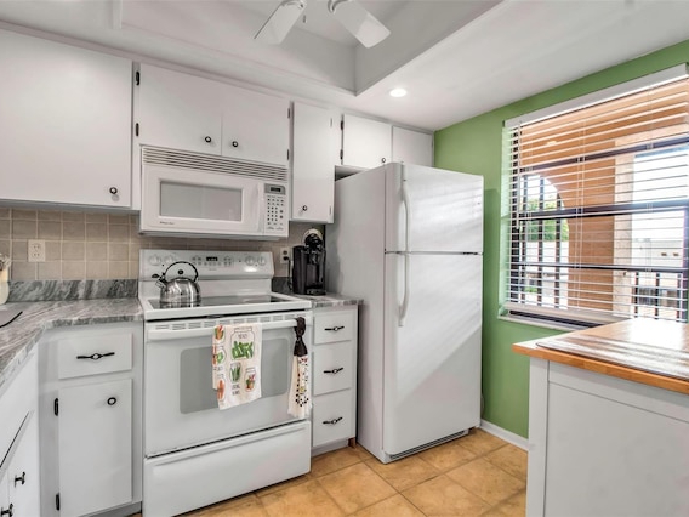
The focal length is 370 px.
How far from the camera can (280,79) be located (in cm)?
215

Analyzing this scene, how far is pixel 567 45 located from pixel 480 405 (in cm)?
224

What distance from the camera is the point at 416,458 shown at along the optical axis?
2243 mm

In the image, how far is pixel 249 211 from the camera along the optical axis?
2177 millimetres

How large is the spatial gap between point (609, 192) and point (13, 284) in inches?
127

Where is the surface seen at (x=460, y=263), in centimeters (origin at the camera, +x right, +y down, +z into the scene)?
(74, 3, 237)

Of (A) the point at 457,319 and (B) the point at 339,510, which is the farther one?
(A) the point at 457,319

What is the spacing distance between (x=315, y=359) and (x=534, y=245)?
1604 mm

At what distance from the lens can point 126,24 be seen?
168cm

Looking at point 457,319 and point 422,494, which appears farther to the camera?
point 457,319

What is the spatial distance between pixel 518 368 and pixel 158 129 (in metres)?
2.61

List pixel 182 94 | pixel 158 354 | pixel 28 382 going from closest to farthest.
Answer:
pixel 28 382 → pixel 158 354 → pixel 182 94

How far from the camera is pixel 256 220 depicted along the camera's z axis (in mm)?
2195

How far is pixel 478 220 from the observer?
2.46 metres

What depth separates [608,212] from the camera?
209 cm

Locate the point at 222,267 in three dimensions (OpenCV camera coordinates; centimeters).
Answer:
(-77, 6, 230)

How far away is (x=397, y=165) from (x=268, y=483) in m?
1.83

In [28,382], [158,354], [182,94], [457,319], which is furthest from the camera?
[457,319]

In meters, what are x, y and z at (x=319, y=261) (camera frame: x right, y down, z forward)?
(-0.17, 0.02, 2.43)

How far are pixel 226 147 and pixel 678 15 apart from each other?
2.19m

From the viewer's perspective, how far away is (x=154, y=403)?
5.37 feet

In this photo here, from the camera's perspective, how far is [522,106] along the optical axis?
2468 mm

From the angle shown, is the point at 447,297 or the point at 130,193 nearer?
the point at 130,193
